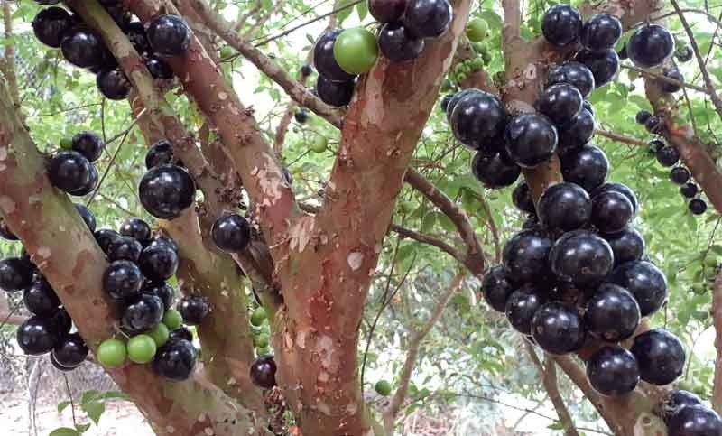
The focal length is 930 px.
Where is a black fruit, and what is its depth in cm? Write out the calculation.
Position in the image: (581, 258)
Endpoints: (550, 253), (613, 264)
Size in pixels = √((613 - 550)² + (264 - 253)²) = 64 px
True size ≈ 2.4 cm
Depth = focal length · true size / size in pixels = 930 · 2.4 / 64 = 34.9 cm
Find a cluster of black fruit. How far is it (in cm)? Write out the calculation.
Position in the image: (151, 292)
Endpoints: (120, 227), (187, 376)
Size in pixels = √((187 - 120)² + (376 - 227)²) = 163 px
True size ≈ 7.5 cm
Depth = focal length · true size / size in pixels = 930 · 7.5 / 163 = 42.8 cm
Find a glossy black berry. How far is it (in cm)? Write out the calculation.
Position in the image: (659, 357)
Endpoints: (645, 331), (672, 381)
Size in pixels = √((672 - 645)² + (381 - 331)²) = 57 px
True size ≈ 2.2 cm
Depth = focal length · true size / size in pixels = 930 · 2.2 / 57 = 35.9 cm
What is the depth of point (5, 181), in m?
0.376
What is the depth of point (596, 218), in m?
0.379
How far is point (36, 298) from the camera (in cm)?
42.1
